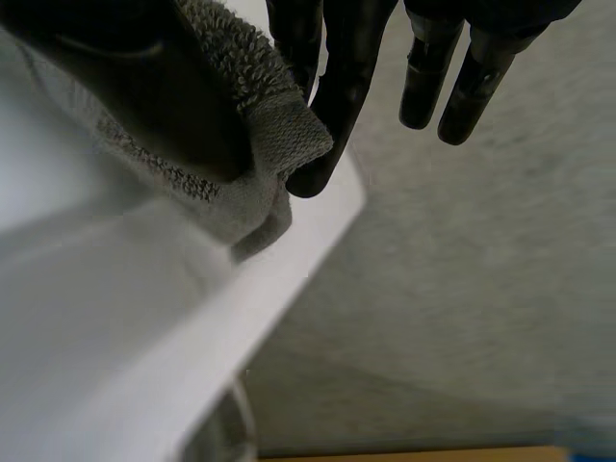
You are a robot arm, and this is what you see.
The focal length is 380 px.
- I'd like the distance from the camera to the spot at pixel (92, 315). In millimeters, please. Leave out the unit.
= 209
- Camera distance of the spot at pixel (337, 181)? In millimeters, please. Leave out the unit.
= 566
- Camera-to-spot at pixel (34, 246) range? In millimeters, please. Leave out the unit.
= 190
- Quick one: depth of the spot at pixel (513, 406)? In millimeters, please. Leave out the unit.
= 713
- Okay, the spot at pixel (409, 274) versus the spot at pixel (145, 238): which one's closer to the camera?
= spot at pixel (145, 238)
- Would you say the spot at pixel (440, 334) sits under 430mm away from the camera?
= No.
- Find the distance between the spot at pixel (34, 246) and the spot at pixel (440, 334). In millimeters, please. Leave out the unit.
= 684
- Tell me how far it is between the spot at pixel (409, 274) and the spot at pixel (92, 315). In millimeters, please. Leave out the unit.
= 578
